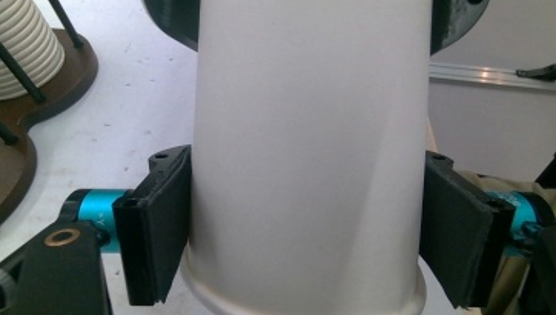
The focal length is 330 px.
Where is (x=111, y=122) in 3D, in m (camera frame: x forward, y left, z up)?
(0.240, 0.122, 0.026)

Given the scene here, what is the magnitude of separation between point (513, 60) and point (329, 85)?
1459 millimetres

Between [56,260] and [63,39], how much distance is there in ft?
0.956

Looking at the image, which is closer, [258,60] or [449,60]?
[258,60]

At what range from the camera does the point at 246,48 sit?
72 mm

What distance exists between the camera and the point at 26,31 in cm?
22.3

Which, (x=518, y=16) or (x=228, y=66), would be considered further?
(x=518, y=16)

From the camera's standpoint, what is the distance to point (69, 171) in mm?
215

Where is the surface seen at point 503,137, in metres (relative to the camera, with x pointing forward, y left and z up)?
(1.067, -0.705, 0.062)

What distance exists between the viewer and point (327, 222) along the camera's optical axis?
7.3 cm

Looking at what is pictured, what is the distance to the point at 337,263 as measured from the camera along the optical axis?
74mm

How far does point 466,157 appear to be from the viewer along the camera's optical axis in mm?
1028

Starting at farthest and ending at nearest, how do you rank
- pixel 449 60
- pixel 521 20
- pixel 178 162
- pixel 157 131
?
1. pixel 521 20
2. pixel 449 60
3. pixel 157 131
4. pixel 178 162

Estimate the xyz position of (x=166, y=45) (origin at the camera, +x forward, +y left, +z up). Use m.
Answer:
(0.292, 0.098, 0.099)

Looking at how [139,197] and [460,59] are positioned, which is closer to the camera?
[139,197]

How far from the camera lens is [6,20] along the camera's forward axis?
0.208 metres

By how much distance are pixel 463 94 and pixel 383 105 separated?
1259 mm

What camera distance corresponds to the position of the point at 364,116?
72 millimetres

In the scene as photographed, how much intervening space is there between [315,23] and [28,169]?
222 millimetres

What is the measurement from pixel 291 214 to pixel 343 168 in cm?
1.5

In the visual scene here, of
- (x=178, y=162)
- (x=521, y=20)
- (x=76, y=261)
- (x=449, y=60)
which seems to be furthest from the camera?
(x=521, y=20)

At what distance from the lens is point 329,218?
0.073 metres

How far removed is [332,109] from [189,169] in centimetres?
4.5
